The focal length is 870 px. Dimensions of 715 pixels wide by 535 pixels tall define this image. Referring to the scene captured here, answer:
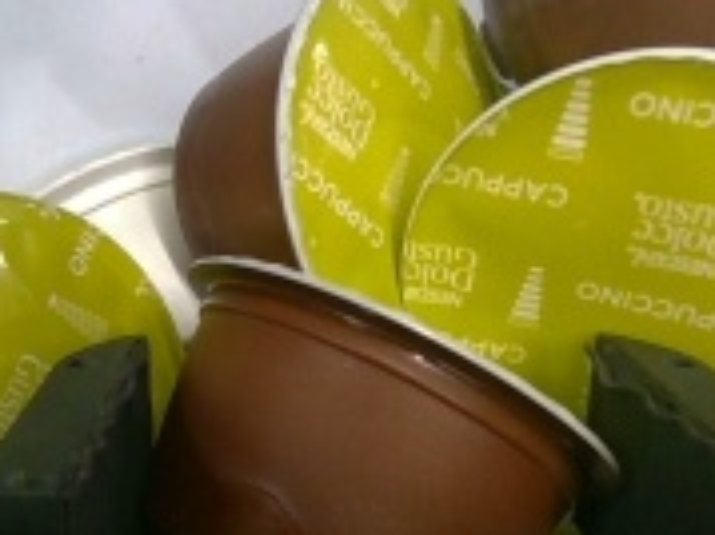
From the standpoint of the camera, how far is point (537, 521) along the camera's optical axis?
7.8 centimetres

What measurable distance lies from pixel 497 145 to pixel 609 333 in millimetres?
25

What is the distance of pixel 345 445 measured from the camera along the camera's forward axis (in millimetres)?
71

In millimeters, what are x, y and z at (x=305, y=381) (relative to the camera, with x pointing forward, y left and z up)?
(73, 4, -10)

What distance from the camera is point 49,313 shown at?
9.6 cm

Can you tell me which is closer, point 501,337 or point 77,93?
point 501,337

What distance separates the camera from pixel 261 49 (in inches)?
4.30

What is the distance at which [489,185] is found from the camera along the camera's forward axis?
9.7 centimetres

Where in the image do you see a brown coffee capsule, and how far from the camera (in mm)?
(349, 461), 70 mm

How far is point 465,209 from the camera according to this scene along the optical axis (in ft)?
0.33

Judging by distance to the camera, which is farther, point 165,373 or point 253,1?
point 253,1

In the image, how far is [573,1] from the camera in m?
0.12

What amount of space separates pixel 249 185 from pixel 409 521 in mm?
47

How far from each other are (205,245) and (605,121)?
0.165 feet

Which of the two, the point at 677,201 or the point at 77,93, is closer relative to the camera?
the point at 677,201

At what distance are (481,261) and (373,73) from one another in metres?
0.03

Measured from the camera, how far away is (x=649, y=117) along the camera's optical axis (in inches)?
3.57

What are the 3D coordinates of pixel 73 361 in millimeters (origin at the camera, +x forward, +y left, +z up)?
(86, 29, -10)
